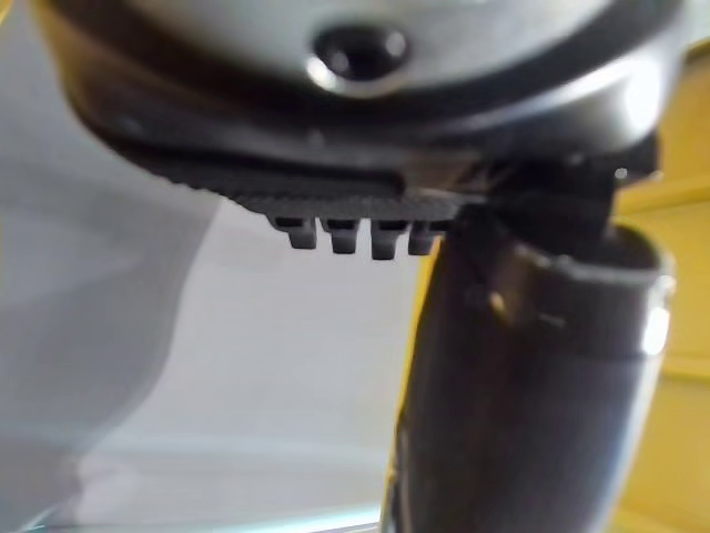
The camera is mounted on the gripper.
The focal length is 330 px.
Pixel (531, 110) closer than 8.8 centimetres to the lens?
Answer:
Yes.
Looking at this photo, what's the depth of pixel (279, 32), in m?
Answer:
Close to 0.048 metres.
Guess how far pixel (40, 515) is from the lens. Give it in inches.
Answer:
The camera is 5.7 inches from pixel (40, 515).
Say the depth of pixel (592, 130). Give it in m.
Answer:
Approximately 0.060 metres.
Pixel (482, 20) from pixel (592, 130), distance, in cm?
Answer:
Around 3.0 centimetres.
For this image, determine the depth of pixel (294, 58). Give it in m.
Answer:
Maybe 0.050 metres.
